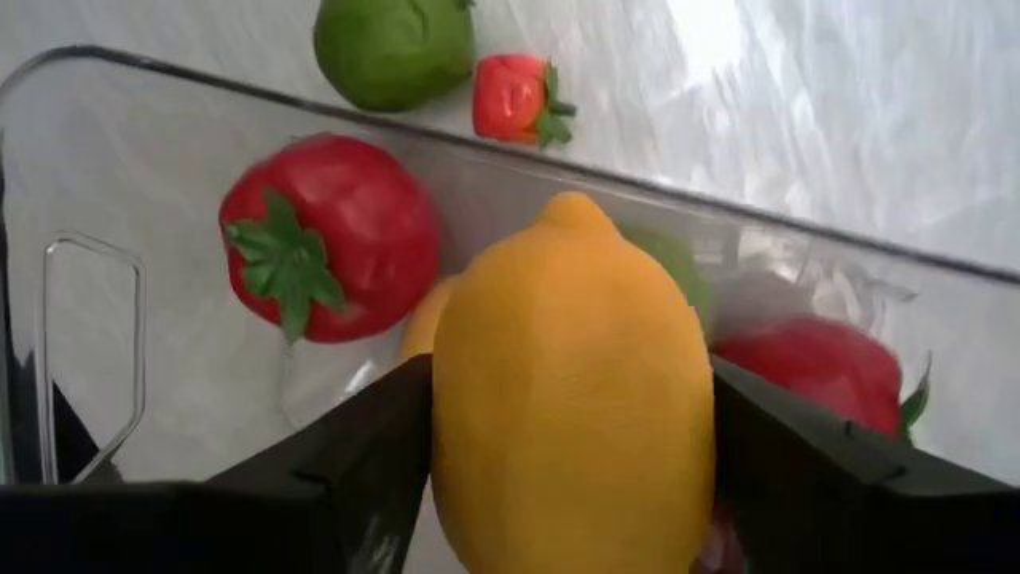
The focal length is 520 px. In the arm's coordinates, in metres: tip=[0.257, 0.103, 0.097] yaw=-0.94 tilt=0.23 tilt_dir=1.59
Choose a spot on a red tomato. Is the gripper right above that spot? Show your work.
Red tomato: at (327, 231)
Going straight down, the gripper lands at: (569, 380)
Error right in the image ≈ -0.071 m
Error up in the image ≈ 0.026 m
Image right, in the arm's axes = (cos(yaw), sin(yaw)) = (cos(-0.94), sin(-0.94)) = (0.590, -0.808)
Image up, in the arm's axes = (-sin(yaw), cos(yaw)) = (0.808, 0.590)
Move = error right * image right + error up * image up = -0.071 * (0.590, -0.808) + 0.026 * (0.808, 0.590) = (-0.021, 0.073) m
Goal = tip + move = (0.257, 0.103) + (-0.021, 0.073) = (0.236, 0.176) m
Distance to move = sqrt((-0.021)^2 + 0.073^2) = 0.076 m
Lined up (within 0.02 m)? 0.076 >= 0.02, so no
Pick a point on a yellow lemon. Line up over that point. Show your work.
Yellow lemon: at (574, 401)
Going straight down, the gripper lands at: (569, 380)
Error right in the image ≈ 0.004 m
Error up in the image ≈ 0.008 m, after correcting for the viewing angle (in raw pixels, the point is below the landing spot)
Image right, in the arm's axes = (cos(yaw), sin(yaw)) = (cos(-0.94), sin(-0.94)) = (0.590, -0.808)
Image up, in the arm's axes = (-sin(yaw), cos(yaw)) = (0.808, 0.590)
Move = error right * image right + error up * image up = 0.004 * (0.590, -0.808) + 0.008 * (0.808, 0.590) = (0.009, 0.001) m
Goal = tip + move = (0.257, 0.103) + (0.009, 0.001) = (0.266, 0.104) m
Distance to move = sqrt(0.009^2 + 0.001^2) = 0.009 m
Lined up already (within 0.02 m)? 0.009 < 0.02, so yes
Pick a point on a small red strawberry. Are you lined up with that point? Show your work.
Small red strawberry: at (513, 99)
Going straight down, the gripper lands at: (569, 380)
Error right in the image ≈ -0.025 m
Error up in the image ≈ 0.064 m
Image right, in the arm's axes = (cos(yaw), sin(yaw)) = (cos(-0.94), sin(-0.94)) = (0.590, -0.808)
Image up, in the arm's axes = (-sin(yaw), cos(yaw)) = (0.808, 0.590)
Move = error right * image right + error up * image up = -0.025 * (0.590, -0.808) + 0.064 * (0.808, 0.590) = (0.037, 0.058) m
Goal = tip + move = (0.257, 0.103) + (0.037, 0.058) = (0.294, 0.161) m
Distance to move = sqrt(0.037^2 + 0.058^2) = 0.069 m
Lined up (within 0.02 m)? 0.069 >= 0.02, so no
